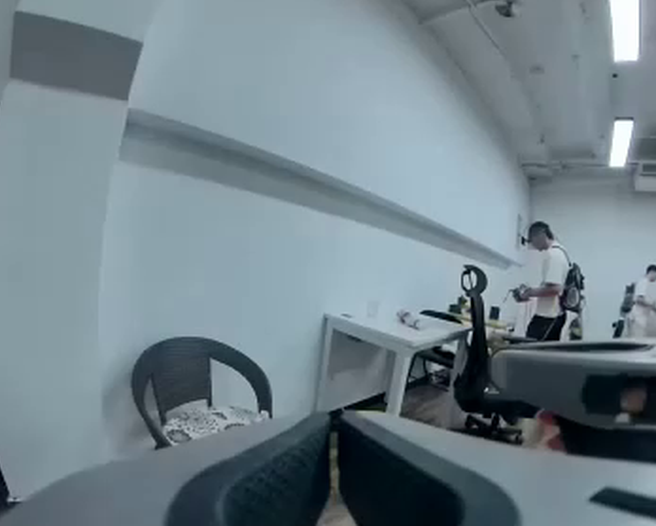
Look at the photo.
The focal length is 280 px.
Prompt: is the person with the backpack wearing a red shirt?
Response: No, the shirt is white.

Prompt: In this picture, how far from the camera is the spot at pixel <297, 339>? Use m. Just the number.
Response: 1.54

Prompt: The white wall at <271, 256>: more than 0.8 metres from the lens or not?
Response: Yes

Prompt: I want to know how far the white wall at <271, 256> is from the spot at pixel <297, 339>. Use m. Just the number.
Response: 0.49

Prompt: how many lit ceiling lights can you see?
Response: There are two lit ceiling lights.

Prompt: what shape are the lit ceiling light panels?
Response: They're long rectangles.

